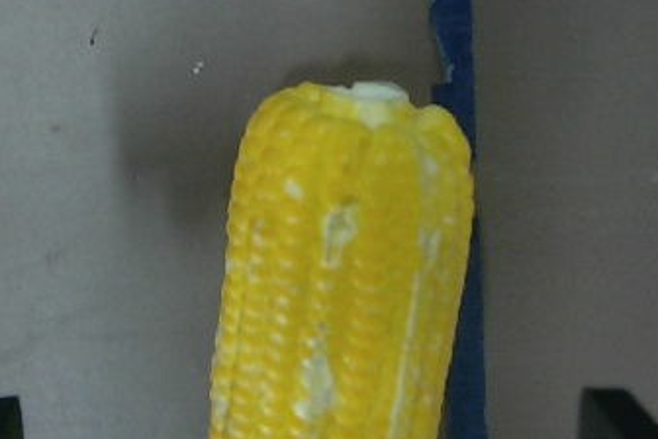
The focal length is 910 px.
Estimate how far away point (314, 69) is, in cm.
20.3
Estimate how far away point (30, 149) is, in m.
0.208
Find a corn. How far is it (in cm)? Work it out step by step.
Location: (355, 189)
Edges: (222, 312), (452, 336)
Size in the image = √((452 - 222)² + (336 - 312)²) = 231 px
Real size ≈ 4.6 cm
Distance = focal length × real size / size in the image = 910 × 4.6 / 231 = 18.1 cm
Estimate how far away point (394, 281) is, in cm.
17.0
